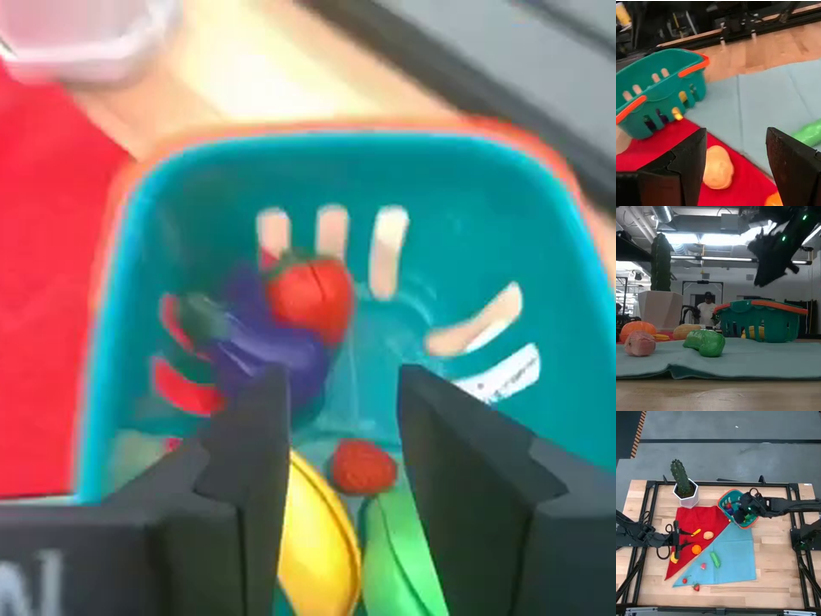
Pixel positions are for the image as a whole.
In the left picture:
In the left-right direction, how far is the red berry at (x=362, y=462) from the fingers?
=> right: 1.8 cm
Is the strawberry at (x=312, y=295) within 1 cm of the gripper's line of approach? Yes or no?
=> no
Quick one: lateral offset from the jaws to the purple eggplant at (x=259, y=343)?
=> left: 2.4 cm
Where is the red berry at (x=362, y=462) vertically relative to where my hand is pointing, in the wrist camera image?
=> down: 8.5 cm
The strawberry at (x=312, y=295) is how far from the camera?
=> approximately 23.4 cm
